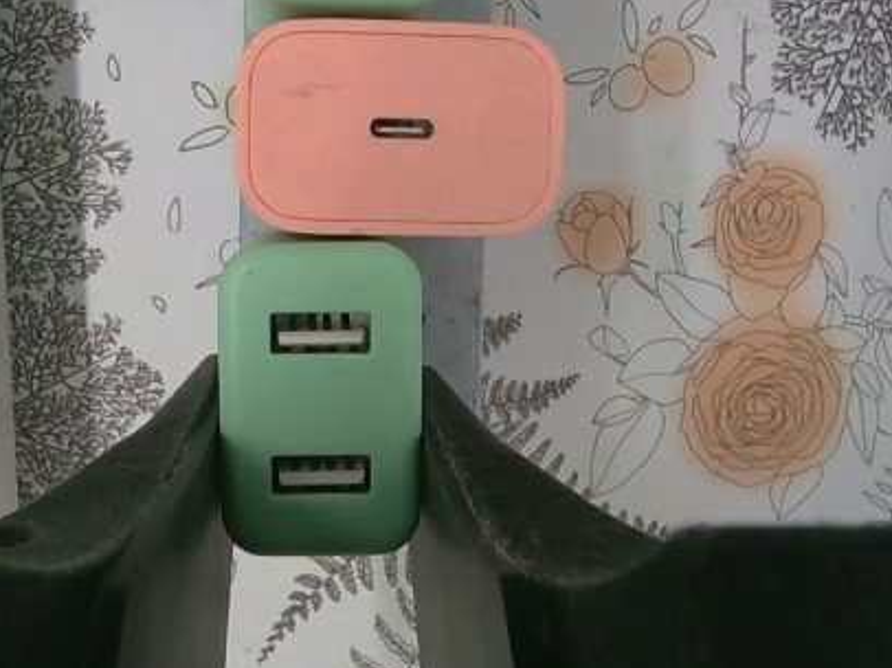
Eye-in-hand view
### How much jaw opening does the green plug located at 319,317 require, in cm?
2.5 cm

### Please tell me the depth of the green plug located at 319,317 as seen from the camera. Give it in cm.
11.0 cm

